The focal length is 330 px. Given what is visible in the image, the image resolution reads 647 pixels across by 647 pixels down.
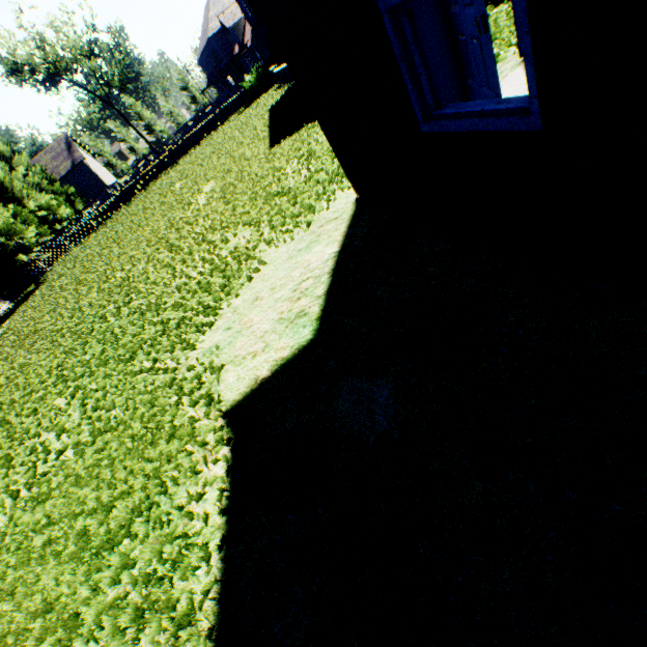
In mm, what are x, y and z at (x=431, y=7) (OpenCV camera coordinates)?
(1278, -3759, 3968)

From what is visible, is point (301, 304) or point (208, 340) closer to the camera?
point (301, 304)

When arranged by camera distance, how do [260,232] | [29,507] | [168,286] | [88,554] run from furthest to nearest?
1. [168,286]
2. [260,232]
3. [29,507]
4. [88,554]

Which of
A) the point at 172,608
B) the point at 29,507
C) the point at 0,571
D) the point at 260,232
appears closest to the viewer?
the point at 172,608

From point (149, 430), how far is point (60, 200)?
42169mm

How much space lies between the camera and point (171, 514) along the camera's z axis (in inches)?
101

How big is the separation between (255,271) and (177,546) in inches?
131

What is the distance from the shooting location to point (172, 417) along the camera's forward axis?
348 cm

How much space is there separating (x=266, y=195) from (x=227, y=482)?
584 centimetres

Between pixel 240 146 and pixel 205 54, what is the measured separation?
56652mm

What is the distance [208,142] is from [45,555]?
77.4 feet

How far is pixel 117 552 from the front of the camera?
2.60m

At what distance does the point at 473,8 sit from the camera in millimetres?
3347

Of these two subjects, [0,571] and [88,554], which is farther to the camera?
[0,571]

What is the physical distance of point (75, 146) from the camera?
172ft

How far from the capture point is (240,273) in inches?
195

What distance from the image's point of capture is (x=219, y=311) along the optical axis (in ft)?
15.0

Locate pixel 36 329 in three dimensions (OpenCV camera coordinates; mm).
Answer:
(-9632, 189, 11051)

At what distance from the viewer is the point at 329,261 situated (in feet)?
12.8

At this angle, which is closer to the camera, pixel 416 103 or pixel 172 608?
pixel 172 608

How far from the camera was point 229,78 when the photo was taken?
5090 cm

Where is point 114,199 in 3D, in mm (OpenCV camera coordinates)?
(-15490, -9148, 24418)

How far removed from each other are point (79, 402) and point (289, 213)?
176 inches
